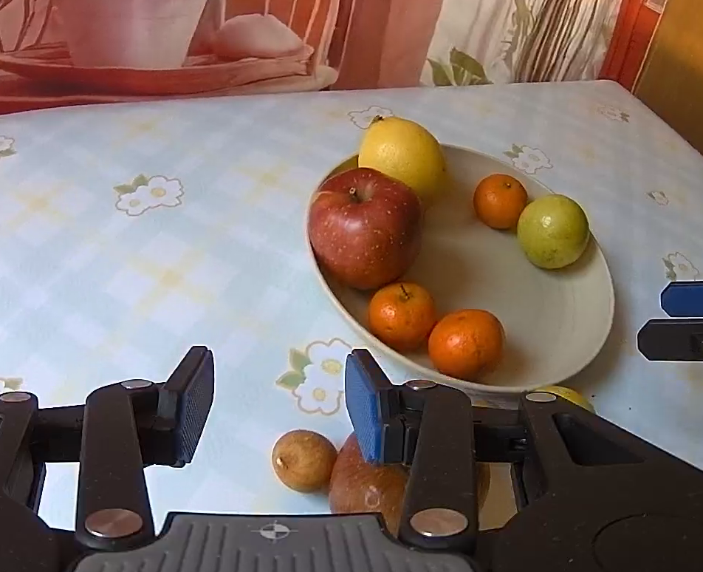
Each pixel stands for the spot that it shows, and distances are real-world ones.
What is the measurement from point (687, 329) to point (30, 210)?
0.366 metres

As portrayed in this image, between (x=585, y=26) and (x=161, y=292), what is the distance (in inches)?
24.70

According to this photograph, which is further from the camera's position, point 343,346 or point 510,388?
point 343,346

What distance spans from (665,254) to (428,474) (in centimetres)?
41.1

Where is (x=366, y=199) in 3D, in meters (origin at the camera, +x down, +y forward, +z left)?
(-0.043, 0.277, -0.008)

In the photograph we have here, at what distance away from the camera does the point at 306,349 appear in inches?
11.16

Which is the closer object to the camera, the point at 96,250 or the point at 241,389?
the point at 241,389

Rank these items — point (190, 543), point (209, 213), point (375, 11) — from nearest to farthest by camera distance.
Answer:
point (190, 543), point (209, 213), point (375, 11)

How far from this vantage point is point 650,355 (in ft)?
0.754

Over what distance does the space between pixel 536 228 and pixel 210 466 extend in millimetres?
232

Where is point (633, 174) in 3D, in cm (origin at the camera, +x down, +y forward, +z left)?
(-9.8, 47.2, -27.1)

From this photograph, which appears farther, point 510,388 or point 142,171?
point 142,171

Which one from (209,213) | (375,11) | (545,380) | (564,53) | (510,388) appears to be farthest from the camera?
(564,53)

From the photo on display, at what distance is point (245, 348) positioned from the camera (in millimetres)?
277

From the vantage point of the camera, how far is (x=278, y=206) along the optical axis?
0.349 meters

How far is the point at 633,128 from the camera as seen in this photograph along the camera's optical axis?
21.37 inches

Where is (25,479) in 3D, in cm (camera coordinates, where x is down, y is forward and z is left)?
(3.2, 7.2, 5.0)

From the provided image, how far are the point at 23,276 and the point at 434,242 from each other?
24.7 centimetres

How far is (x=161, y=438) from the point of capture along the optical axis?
9.9cm

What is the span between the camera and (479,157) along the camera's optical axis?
38.6 centimetres

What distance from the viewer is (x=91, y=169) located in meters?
0.337

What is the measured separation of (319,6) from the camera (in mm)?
487

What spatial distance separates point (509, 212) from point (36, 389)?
296mm
